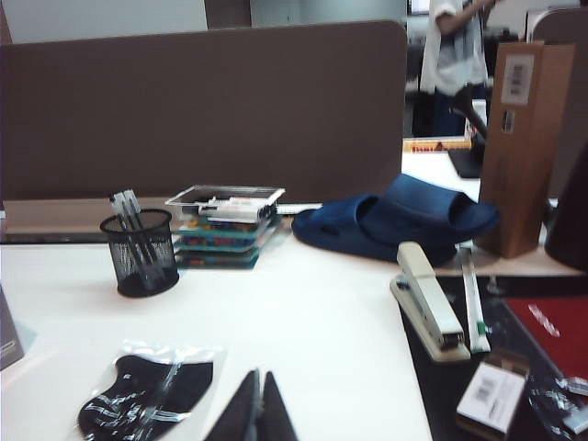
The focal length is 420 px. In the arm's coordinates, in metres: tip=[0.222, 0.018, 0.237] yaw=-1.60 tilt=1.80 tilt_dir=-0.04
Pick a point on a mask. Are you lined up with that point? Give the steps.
Mask: pixel (146, 392)
Where the gripper would land if lowered straight down: below the image
Offset right in the image ≈ -0.156 m
Offset up in the image ≈ 0.247 m
Image right, in the arm's axes = (cos(yaw), sin(yaw)) = (cos(-1.60), sin(-1.60)) = (-0.029, -1.000)
Image up, in the arm's axes = (-sin(yaw), cos(yaw)) = (1.000, -0.029)
Move = offset right × image right + offset up × image up = -0.156 × (-0.029, -1.000) + 0.247 × (1.000, -0.029) = (0.252, 0.149) m
Target = tip + move = (0.222, 0.018) + (0.252, 0.149) = (0.474, 0.167) m
Length of the move = √(0.252² + 0.149²) = 0.293 m
Lined up (within 0.02 m)? 0.293 ≥ 0.02, so no
